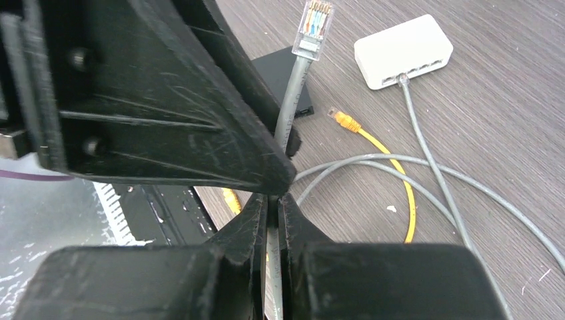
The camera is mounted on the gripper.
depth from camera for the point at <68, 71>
About 84 millimetres.
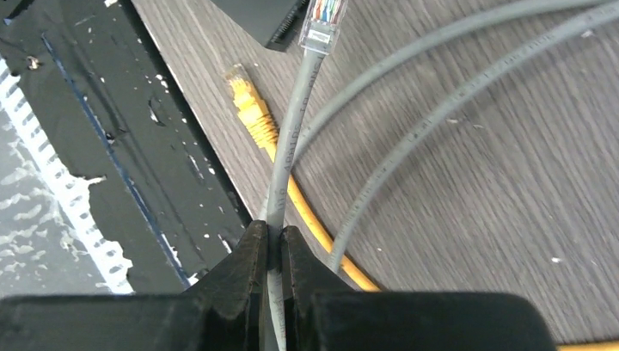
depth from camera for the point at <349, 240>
About 197 millimetres.
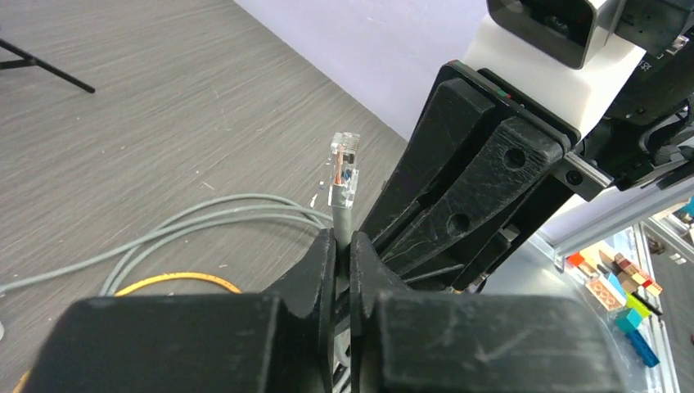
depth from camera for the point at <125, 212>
About 395 millimetres.
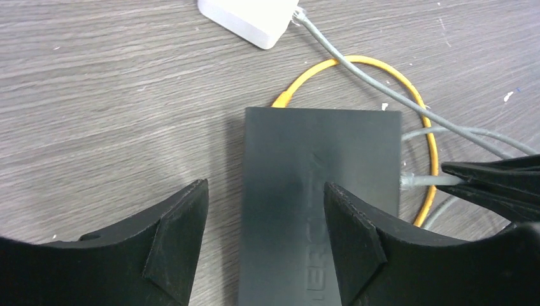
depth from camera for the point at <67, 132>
About 170 millimetres.
